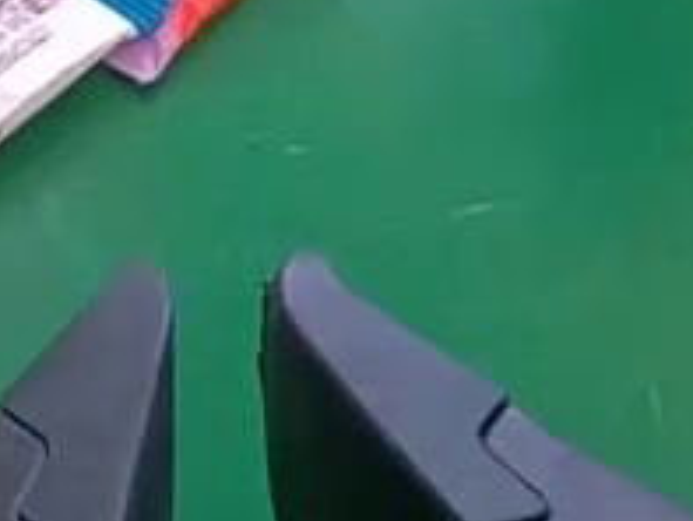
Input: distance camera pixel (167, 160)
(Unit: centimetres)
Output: ~20.3 cm.
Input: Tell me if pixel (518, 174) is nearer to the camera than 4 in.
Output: No.
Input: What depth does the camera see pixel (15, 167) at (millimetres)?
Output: ~196 mm.
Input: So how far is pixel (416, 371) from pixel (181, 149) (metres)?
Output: ~0.129 m.
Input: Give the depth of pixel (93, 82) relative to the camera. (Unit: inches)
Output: ~8.2 in.
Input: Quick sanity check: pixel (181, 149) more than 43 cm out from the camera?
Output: No.
